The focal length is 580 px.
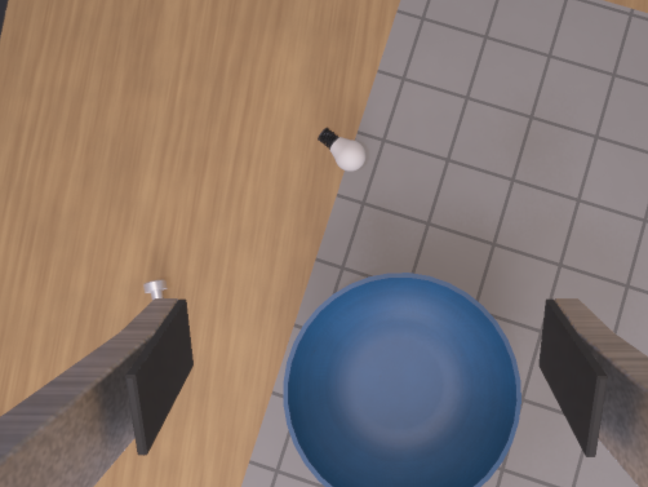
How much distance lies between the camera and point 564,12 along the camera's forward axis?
16.54 inches

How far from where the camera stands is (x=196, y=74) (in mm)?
436

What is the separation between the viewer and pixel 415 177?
41.7 centimetres

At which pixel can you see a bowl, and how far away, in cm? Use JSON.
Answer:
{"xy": [402, 394], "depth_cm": 39.9}

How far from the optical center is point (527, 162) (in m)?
0.41

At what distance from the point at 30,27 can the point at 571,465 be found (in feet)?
1.65

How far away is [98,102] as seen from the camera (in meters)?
0.44

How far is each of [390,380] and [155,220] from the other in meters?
0.20

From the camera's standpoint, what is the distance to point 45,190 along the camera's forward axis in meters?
0.44

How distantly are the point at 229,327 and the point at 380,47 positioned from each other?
0.761ft

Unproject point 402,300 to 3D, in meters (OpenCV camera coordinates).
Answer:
(0.053, 0.039, 0.394)

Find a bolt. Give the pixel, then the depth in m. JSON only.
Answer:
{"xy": [155, 288], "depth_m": 0.408}

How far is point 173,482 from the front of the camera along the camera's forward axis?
0.41m

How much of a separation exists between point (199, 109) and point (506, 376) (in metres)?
0.29

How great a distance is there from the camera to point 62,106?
0.44m

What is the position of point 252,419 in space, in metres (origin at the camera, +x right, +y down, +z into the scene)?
(-0.049, 0.122, 0.410)

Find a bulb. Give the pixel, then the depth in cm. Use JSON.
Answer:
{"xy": [344, 150], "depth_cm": 40.1}
